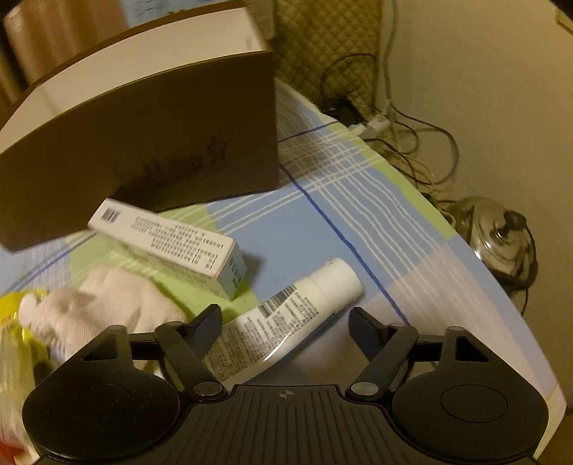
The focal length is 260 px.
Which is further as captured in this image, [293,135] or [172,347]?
[293,135]

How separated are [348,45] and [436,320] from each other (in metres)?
0.715

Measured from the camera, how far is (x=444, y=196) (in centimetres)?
62.9

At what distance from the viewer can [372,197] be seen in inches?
8.41

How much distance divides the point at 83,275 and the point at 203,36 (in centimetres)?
32.3

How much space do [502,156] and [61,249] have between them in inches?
31.34

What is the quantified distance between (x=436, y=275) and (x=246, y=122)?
169mm

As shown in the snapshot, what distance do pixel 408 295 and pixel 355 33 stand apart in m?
0.711

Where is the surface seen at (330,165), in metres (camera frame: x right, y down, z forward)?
(0.040, -0.074, 0.234)

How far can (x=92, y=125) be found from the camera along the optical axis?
121mm

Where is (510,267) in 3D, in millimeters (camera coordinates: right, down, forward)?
(393, 35, 348)

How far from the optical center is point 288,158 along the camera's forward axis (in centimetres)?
23.9

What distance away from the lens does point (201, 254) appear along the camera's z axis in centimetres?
14.9

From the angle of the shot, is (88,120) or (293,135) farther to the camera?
(293,135)

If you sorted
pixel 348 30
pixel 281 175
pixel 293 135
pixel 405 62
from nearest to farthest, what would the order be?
pixel 281 175
pixel 293 135
pixel 348 30
pixel 405 62

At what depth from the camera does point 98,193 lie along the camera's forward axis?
0.566ft

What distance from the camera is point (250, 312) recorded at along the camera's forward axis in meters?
0.148

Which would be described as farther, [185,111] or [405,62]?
[405,62]

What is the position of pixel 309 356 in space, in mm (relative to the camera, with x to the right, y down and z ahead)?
(14, 67, 154)

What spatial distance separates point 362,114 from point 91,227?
808 millimetres

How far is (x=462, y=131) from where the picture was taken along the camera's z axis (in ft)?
1.713

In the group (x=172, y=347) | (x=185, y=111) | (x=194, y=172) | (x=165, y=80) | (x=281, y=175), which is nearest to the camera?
(x=172, y=347)

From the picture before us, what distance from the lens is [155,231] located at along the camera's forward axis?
16.0cm
